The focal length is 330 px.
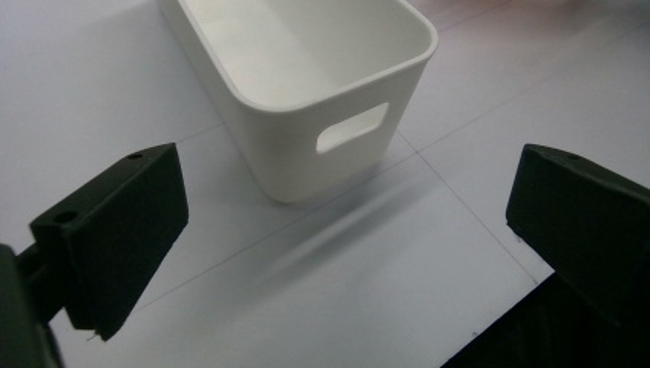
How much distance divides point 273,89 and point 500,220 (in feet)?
0.603

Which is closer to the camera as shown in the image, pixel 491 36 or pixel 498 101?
pixel 498 101

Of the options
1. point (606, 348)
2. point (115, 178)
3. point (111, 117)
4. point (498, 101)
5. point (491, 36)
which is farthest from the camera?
point (491, 36)

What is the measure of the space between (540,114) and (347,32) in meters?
0.164

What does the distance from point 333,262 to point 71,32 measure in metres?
0.292

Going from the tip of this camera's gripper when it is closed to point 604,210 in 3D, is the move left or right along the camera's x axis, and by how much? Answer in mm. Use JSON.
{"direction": "right", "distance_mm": 51}

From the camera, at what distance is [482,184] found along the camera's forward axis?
0.223 m

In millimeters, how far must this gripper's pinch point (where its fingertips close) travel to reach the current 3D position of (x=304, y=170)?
67

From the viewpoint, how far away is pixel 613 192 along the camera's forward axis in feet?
0.209

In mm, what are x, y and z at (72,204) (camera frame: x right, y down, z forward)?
(-47, 4, 61)

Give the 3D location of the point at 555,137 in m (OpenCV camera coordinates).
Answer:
(0.171, -0.035, 0.246)

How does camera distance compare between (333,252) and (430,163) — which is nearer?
(333,252)

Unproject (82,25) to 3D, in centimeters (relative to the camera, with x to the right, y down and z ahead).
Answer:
(-20.9, -13.7, 28.4)

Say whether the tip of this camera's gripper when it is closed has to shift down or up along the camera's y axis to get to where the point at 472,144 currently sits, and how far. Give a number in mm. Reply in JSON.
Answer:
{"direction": "up", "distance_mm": 24}

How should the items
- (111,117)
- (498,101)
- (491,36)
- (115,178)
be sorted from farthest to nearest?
(491,36) → (498,101) → (111,117) → (115,178)

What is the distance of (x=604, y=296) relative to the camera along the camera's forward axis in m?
0.067

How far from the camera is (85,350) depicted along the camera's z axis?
0.540 feet

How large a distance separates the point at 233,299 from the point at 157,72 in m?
0.190

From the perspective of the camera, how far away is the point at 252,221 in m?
0.203

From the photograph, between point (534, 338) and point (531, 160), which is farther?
point (534, 338)

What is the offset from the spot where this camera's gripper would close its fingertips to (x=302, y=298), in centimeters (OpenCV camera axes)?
(-1.7, 6.7, 7.4)

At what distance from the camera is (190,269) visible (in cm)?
18.7

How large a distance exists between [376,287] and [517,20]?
0.960 feet

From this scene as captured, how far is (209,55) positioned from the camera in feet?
0.452

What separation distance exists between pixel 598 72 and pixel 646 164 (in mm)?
94

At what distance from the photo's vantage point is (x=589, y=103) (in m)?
0.264

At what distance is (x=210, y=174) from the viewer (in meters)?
0.217
